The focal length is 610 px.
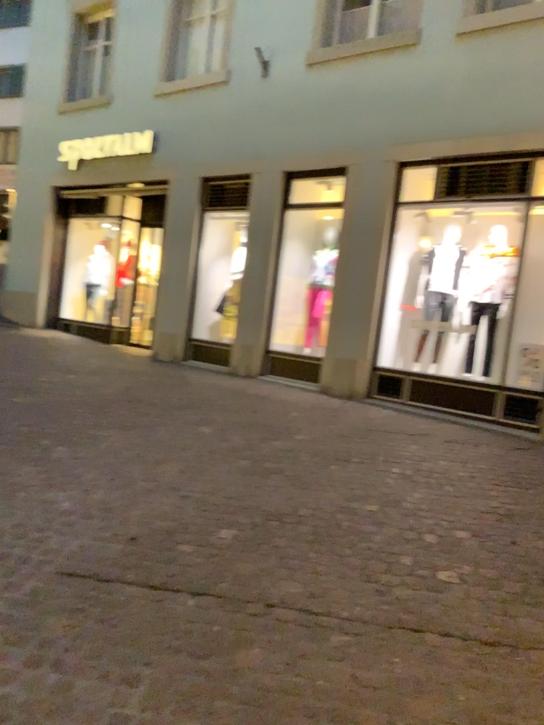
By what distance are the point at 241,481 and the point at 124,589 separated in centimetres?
143

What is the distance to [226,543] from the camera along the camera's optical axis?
3.08 metres

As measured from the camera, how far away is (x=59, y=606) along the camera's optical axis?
2451 mm

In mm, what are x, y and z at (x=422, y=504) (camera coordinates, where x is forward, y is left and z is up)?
(3762, -938, -928)

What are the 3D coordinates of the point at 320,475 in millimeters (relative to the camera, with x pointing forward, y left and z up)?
(4152, -337, -830)

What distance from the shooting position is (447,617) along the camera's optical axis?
2.59 m

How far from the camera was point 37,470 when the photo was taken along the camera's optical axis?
12.5 ft

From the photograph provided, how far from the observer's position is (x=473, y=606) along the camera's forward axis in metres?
2.69

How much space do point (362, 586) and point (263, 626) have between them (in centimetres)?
58

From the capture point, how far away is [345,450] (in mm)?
4766

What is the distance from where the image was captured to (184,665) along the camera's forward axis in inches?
84.4

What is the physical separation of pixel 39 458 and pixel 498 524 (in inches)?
115

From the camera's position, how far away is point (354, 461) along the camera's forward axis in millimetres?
4492

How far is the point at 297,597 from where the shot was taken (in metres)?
2.65

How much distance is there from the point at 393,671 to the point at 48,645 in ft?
4.13

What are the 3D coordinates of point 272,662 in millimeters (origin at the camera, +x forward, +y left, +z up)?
(2201, -4, -1118)

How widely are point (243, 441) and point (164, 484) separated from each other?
1144mm
